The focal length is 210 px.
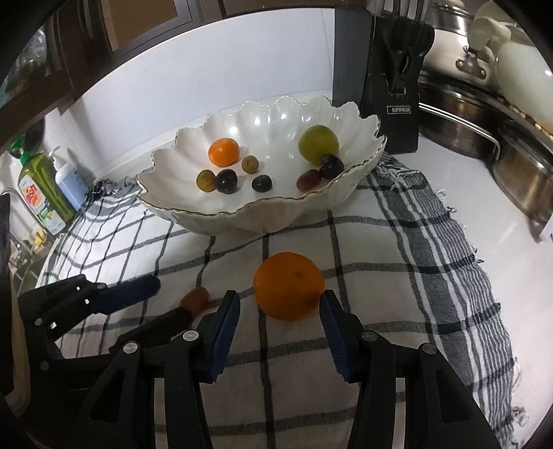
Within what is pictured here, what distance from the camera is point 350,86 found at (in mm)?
233

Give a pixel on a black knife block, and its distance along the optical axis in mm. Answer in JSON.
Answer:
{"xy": [387, 86], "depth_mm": 193}

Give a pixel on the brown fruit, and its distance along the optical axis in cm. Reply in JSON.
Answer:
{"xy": [196, 298], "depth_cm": 15.5}

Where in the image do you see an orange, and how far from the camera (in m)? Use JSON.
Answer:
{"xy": [289, 291], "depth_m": 0.126}

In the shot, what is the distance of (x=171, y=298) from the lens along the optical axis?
16.9 cm

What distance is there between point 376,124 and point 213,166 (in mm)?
223

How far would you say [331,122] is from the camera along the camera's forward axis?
258mm

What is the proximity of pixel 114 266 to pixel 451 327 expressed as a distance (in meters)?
0.355

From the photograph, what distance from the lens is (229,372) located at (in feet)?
0.403

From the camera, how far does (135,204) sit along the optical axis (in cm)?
29.6

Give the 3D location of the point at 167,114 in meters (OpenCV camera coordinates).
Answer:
(-0.219, -0.242, 0.323)

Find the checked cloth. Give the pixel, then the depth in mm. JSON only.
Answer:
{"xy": [415, 276], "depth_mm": 142}

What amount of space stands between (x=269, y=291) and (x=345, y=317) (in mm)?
55

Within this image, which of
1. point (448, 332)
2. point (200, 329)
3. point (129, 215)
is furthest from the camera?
point (129, 215)

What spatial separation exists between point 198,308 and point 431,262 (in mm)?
195

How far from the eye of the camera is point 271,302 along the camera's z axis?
0.425 feet

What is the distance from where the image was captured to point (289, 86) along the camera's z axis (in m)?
0.330

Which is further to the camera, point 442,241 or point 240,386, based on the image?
point 442,241

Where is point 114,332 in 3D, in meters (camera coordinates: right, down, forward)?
(-0.167, 0.095, 0.151)

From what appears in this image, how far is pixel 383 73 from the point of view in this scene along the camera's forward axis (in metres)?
0.179

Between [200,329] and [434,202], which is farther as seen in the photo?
[434,202]
